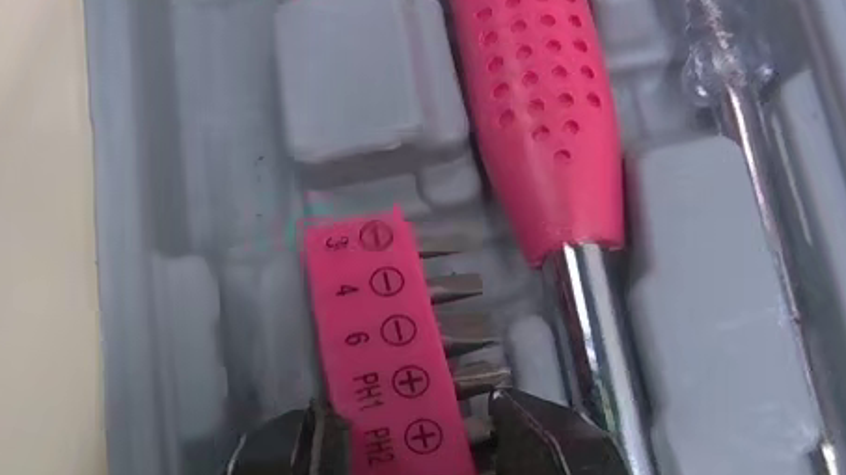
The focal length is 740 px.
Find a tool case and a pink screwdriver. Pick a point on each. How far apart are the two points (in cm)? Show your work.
Tool case: at (207, 192), depth ≈ 12.3 cm
Pink screwdriver: at (535, 75), depth ≈ 10.9 cm
Offset across the image ≈ 5.4 cm
Depth offset = 12.3 - 10.9 = 1.4 cm
Total distance = √(offset across the image² + depth offset²) = √(5.4² + 1.4²) = 5.6 cm
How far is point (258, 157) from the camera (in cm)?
12.3
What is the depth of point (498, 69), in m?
0.112
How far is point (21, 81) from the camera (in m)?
0.142
